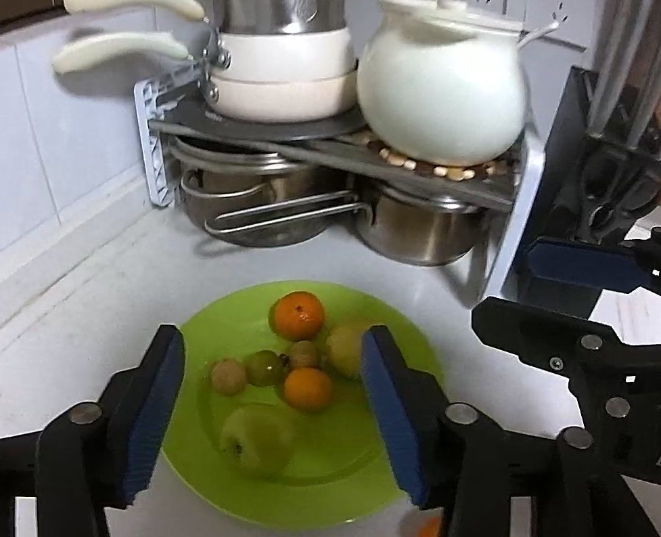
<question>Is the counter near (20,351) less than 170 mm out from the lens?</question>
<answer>Nope</answer>
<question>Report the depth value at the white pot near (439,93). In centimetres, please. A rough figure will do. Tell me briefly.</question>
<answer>Looking through the camera, the white pot near (439,93) is about 28 cm away.</answer>
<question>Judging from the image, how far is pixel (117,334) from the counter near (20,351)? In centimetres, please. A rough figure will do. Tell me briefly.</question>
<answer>The estimated distance from the counter near (20,351) to pixel (117,334) is 10 cm.</answer>
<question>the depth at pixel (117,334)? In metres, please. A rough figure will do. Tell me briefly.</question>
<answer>From the lens, pixel (117,334) is about 0.33 m away.</answer>
